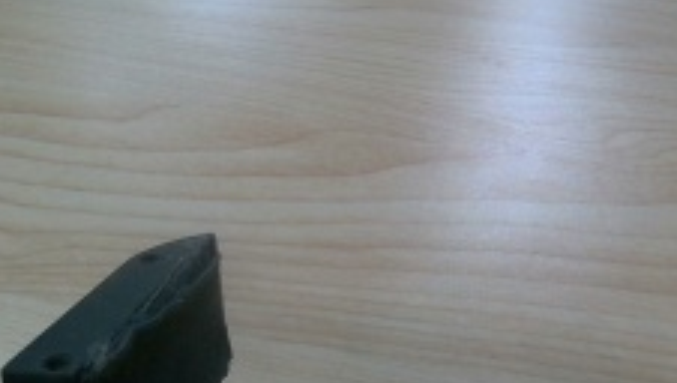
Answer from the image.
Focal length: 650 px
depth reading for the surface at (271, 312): 154 millimeters.
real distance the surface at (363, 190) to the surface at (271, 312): 51 millimeters.
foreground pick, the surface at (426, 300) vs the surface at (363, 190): The surface at (426, 300).
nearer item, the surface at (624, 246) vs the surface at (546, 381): The surface at (546, 381).
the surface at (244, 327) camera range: 151 millimeters.
